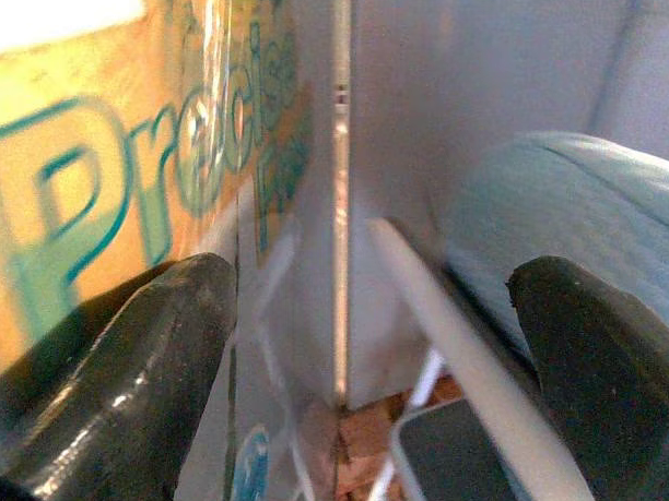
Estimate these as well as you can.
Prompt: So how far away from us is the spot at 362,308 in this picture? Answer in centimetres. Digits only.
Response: 68.8

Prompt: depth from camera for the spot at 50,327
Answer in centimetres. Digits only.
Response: 7.3

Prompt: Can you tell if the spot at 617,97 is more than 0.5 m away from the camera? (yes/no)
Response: yes

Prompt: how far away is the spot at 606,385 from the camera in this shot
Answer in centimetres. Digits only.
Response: 6.9

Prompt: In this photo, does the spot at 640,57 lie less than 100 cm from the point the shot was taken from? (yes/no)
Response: yes

